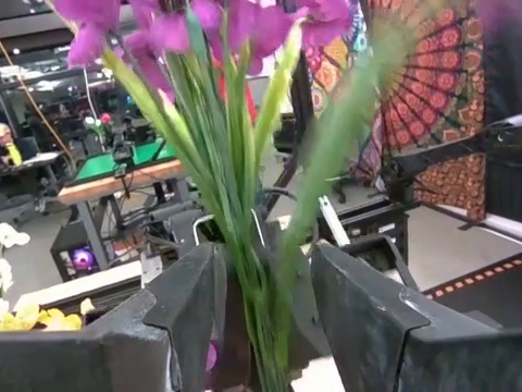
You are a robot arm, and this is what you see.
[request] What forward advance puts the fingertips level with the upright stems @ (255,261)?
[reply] around 2.4cm
